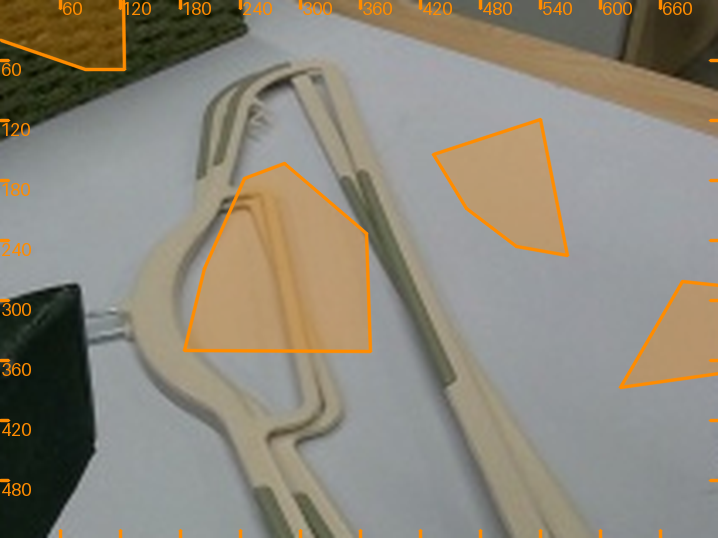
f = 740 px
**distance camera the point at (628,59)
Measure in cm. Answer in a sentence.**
From the viewpoint of this photo, the point at (628,59) is 151.5 cm away.

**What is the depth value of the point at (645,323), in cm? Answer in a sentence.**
The camera is separated from the point at (645,323) by 30.8 cm.

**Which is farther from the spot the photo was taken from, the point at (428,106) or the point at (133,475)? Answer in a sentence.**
For the point at (428,106) versus the point at (133,475), the deeper object is the point at (428,106).

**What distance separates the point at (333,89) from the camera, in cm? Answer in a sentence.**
The point at (333,89) lies at roughly 46.8 cm from the camera.

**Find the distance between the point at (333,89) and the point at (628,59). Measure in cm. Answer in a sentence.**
The segment joining the point at (333,89) and the point at (628,59) has a length of 123.1 cm.

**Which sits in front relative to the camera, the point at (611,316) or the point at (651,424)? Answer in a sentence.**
Depth-wise, of the point at (611,316) and the point at (651,424), the nearer is the point at (651,424).

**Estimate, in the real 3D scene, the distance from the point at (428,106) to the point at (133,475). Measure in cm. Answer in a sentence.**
The vector from the point at (428,106) to the point at (133,475) has a length of 28.6 cm.

